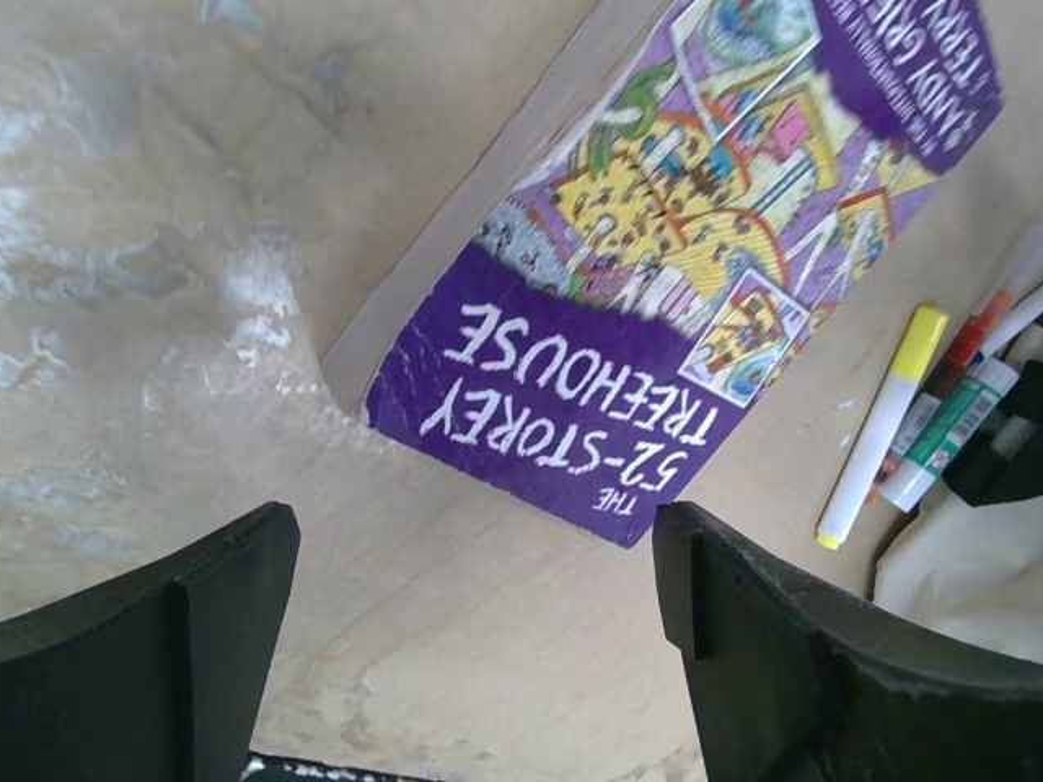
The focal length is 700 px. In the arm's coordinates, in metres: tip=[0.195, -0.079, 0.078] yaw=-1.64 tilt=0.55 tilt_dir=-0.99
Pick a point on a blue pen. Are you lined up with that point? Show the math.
Blue pen: pixel (1025, 318)
Going straight down, the gripper lands at: (418, 423)
Error right in the picture ≈ 0.296 m
Error up in the picture ≈ -0.028 m, after correcting for the viewing angle (in raw pixels, the point is above the landing spot)
Picture right, in the arm's axes = (cos(yaw), sin(yaw)) = (cos(-1.64), sin(-1.64)) = (-0.069, -0.998)
Picture up, in the arm's axes = (-sin(yaw), cos(yaw)) = (0.998, -0.069)
Move = error right × picture right + error up × picture up = 0.296 × (-0.069, -0.998) + (-0.028) × (0.998, -0.069) = (-0.048, -0.293) m
Goal = tip + move = (0.195, -0.079) + (-0.048, -0.293) = (0.147, -0.372) m
Length of the move = √((-0.048)² + (-0.293)²) = 0.297 m
Lined up (within 0.02 m)? 0.297 ≥ 0.02, so no
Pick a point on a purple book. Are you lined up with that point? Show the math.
Purple book: pixel (646, 248)
Going straight down, the gripper lands at: (418, 423)
Error right in the picture ≈ 0.069 m
Error up in the picture ≈ 0.037 m
Picture right, in the arm's axes = (cos(yaw), sin(yaw)) = (cos(-1.64), sin(-1.64)) = (-0.069, -0.998)
Picture up, in the arm's axes = (-sin(yaw), cos(yaw)) = (0.998, -0.069)
Move = error right × picture right + error up × picture up = 0.069 × (-0.069, -0.998) + 0.037 × (0.998, -0.069) = (0.032, -0.071) m
Goal = tip + move = (0.195, -0.079) + (0.032, -0.071) = (0.227, -0.150) m
Length of the move = √(0.032² + (-0.071)²) = 0.078 m
Lined up (within 0.02 m)? 0.078 ≥ 0.02, so no
